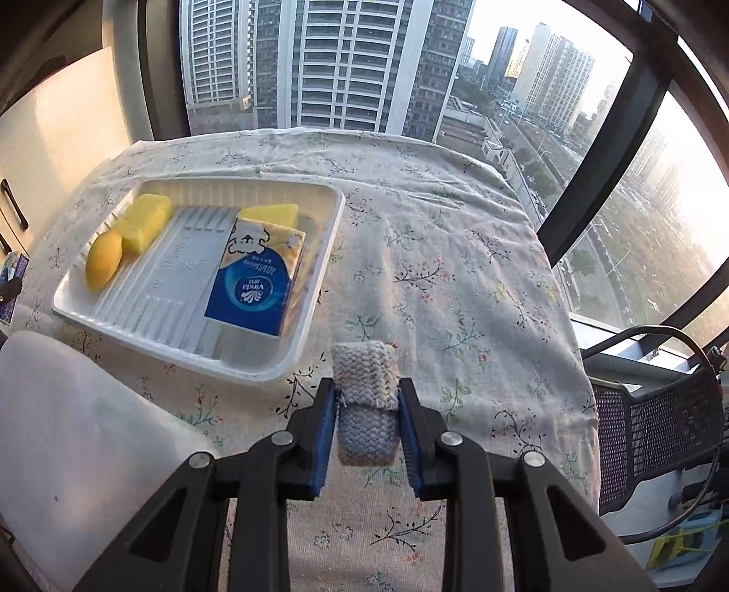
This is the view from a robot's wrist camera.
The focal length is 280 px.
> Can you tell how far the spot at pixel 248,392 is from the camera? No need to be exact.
The camera's distance to the spot at pixel 248,392 comes out to 168 mm.
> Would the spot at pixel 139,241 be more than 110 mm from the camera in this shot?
yes
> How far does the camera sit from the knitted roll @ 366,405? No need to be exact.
The knitted roll @ 366,405 is at a depth of 106 mm.
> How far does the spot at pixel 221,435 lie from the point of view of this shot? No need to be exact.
The spot at pixel 221,435 has a depth from the camera of 150 mm.
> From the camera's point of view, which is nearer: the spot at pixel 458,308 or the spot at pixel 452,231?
Comparing the spot at pixel 458,308 with the spot at pixel 452,231, the nearer to the camera is the spot at pixel 458,308.
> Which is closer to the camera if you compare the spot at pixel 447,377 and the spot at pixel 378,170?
Of the spot at pixel 447,377 and the spot at pixel 378,170, the camera is closer to the spot at pixel 447,377.
